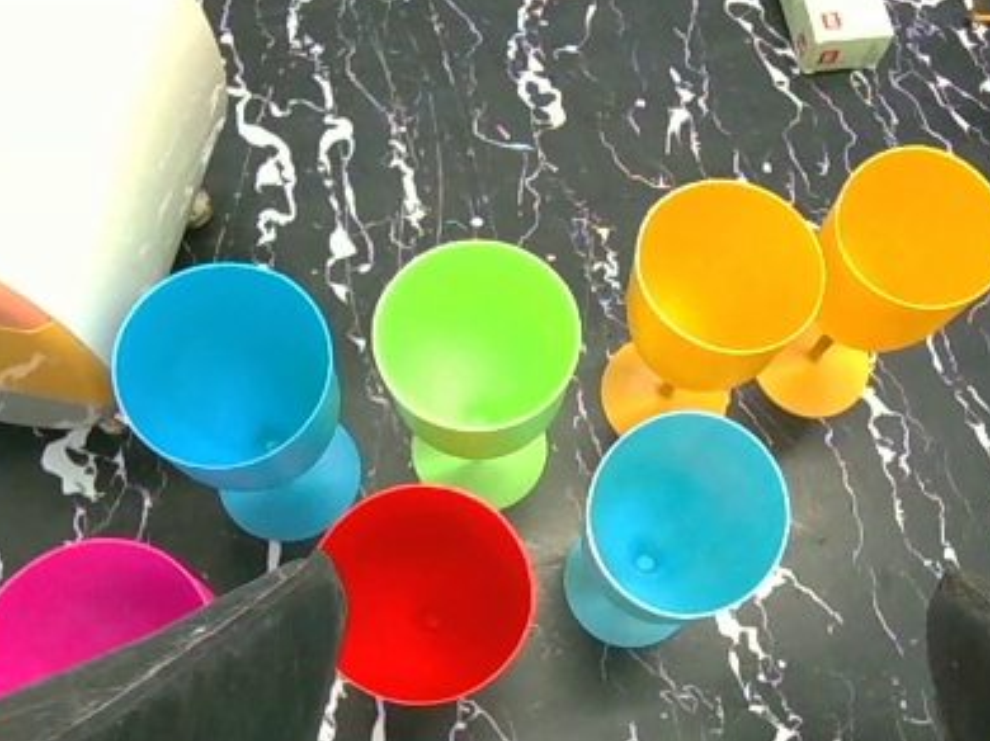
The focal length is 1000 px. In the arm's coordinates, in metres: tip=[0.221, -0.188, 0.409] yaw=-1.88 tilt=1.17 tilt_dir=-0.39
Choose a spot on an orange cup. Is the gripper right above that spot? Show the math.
Orange cup: pixel (917, 229)
Where the gripper would land: (507, 715)
Error right in the picture ≈ 0.186 m
Error up in the picture ≈ 0.229 m
Picture right, in the arm's axes = (cos(yaw), sin(yaw)) = (cos(-1.88), sin(-1.88)) = (-0.304, -0.953)
Picture up, in the arm's axes = (-sin(yaw), cos(yaw)) = (0.953, -0.304)
Move = error right · picture right + error up · picture up = 0.186 · (-0.304, -0.953) + 0.229 · (0.953, -0.304) = (0.162, -0.247) m
Target = tip + move = (0.221, -0.188) + (0.162, -0.247) = (0.383, -0.435) m
Length of the move = √(0.162² + (-0.247)²) = 0.295 m
Lined up (within 0.02 m)? 0.295 ≥ 0.02, so no
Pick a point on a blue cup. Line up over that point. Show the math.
Blue cup: pixel (222, 354)
Where the gripper would land: (507, 715)
Error right in the picture ≈ -0.136 m
Error up in the picture ≈ 0.146 m
Picture right, in the arm's axes = (cos(yaw), sin(yaw)) = (cos(-1.88), sin(-1.88)) = (-0.304, -0.953)
Picture up, in the arm's axes = (-sin(yaw), cos(yaw)) = (0.953, -0.304)
Move = error right · picture right + error up · picture up = -0.136 · (-0.304, -0.953) + 0.146 · (0.953, -0.304) = (0.180, 0.085) m
Target = tip + move = (0.221, -0.188) + (0.180, 0.085) = (0.401, -0.103) m
Length of the move = √(0.180² + 0.085²) = 0.199 m
Lined up before moving (within 0.02 m)? 0.199 ≥ 0.02, so no
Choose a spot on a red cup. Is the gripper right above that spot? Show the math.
Red cup: pixel (432, 564)
Where the gripper would land: (507, 715)
Error right in the picture ≈ -0.040 m
Error up in the picture ≈ 0.059 m
Picture right, in the arm's axes = (cos(yaw), sin(yaw)) = (cos(-1.88), sin(-1.88)) = (-0.304, -0.953)
Picture up, in the arm's axes = (-sin(yaw), cos(yaw)) = (0.953, -0.304)
Move = error right · picture right + error up · picture up = -0.040 · (-0.304, -0.953) + 0.059 · (0.953, -0.304) = (0.068, 0.020) m
Target = tip + move = (0.221, -0.188) + (0.068, 0.020) = (0.289, -0.168) m
Length of the move = √(0.068² + 0.020²) = 0.071 m
Lined up (within 0.02 m)? 0.071 ≥ 0.02, so no
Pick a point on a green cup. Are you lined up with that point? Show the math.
Green cup: pixel (475, 323)
Where the gripper would land: (507, 715)
Error right in the picture ≈ -0.027 m
Error up in the picture ≈ 0.164 m
Picture right, in the arm's axes = (cos(yaw), sin(yaw)) = (cos(-1.88), sin(-1.88)) = (-0.304, -0.953)
Picture up, in the arm's axes = (-sin(yaw), cos(yaw)) = (0.953, -0.304)
Move = error right · picture right + error up · picture up = -0.027 · (-0.304, -0.953) + 0.164 · (0.953, -0.304) = (0.164, -0.024) m
Target = tip + move = (0.221, -0.188) + (0.164, -0.024) = (0.385, -0.212) m
Length of the move = √(0.164² + (-0.024)²) = 0.166 m
Lined up (within 0.02 m)? 0.166 ≥ 0.02, so no
